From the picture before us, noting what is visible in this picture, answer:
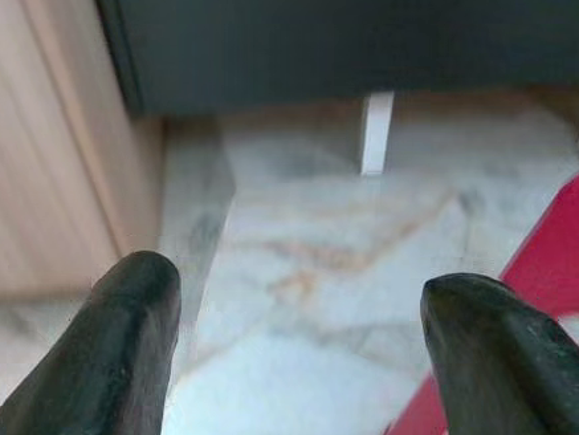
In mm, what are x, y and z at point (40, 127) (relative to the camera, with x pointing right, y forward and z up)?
(-229, 491, 82)

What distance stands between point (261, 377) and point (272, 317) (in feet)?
0.30

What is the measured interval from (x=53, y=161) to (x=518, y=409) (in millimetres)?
526

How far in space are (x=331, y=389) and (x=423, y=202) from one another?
0.37 m

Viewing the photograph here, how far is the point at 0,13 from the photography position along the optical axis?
418 millimetres

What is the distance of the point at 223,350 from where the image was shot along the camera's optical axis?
69.9cm

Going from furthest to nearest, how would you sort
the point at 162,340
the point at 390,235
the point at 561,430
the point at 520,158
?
the point at 520,158
the point at 390,235
the point at 162,340
the point at 561,430

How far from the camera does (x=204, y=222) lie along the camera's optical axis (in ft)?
2.84

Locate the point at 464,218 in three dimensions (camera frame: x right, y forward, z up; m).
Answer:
(0.277, 0.873, -0.002)

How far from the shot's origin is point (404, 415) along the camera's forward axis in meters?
0.54

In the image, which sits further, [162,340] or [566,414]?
[162,340]

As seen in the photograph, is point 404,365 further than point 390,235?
No

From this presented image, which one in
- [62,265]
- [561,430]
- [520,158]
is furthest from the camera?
[520,158]

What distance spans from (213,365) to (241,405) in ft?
0.22

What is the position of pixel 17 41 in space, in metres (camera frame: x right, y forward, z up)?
(-0.219, 0.434, 0.141)

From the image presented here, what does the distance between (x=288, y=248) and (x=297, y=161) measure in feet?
0.68

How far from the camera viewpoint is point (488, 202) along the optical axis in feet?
2.94

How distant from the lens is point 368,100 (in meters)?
0.84

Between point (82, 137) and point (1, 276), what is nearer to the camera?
point (82, 137)

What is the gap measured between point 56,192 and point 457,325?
534 mm

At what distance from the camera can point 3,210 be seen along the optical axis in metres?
0.55

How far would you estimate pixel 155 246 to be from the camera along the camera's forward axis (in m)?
0.78

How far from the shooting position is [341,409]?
640 mm
